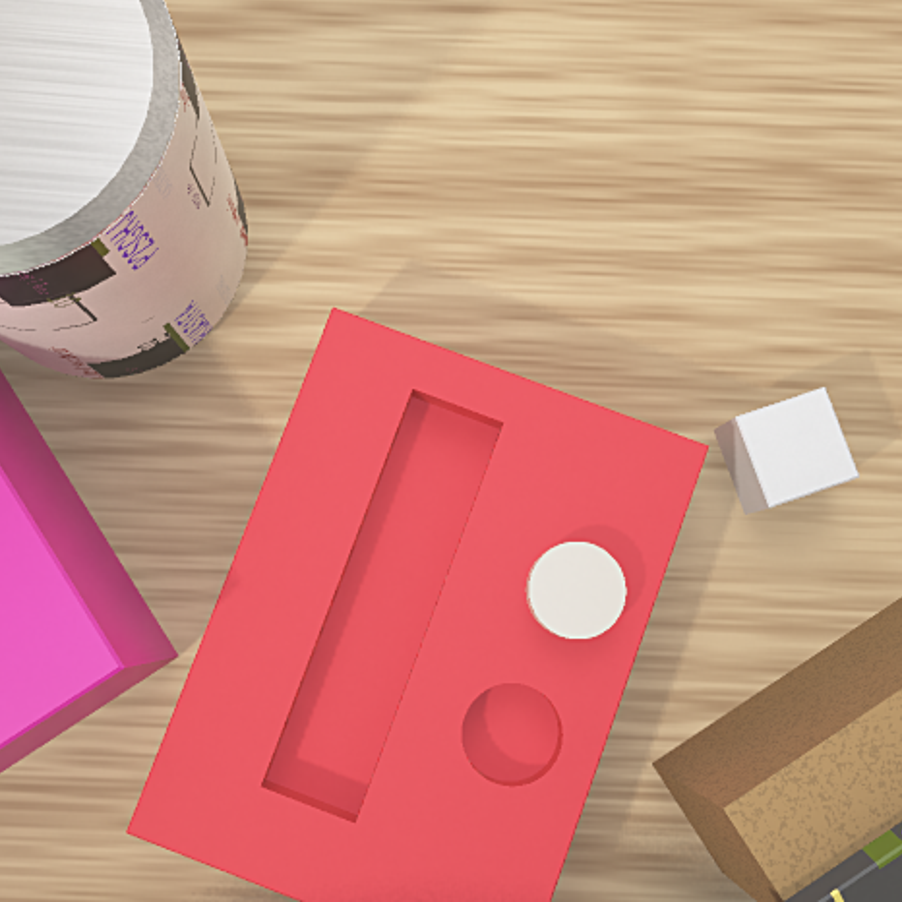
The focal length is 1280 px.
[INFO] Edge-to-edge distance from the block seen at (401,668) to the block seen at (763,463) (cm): 1.0
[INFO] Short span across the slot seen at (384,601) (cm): 2.3
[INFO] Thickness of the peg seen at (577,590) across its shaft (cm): 2.2
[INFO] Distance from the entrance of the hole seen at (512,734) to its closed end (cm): 0.9
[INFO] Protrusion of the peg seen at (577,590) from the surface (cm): 0.8
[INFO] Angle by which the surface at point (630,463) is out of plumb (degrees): 90
